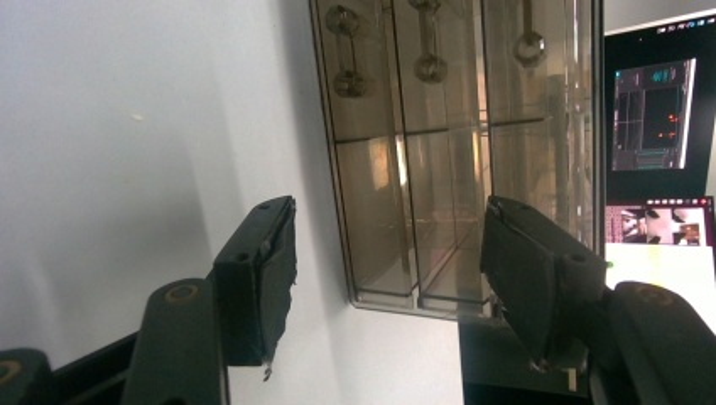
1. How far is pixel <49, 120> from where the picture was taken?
The depth is 3.2 in.
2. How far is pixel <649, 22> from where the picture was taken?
The depth is 64.7 in.
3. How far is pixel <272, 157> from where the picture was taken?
The depth is 5.6 in.
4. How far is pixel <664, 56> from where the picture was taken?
The depth is 64.1 in.
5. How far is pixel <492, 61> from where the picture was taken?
The depth is 5.1 in.
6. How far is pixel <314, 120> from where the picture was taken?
The depth is 6.5 in.
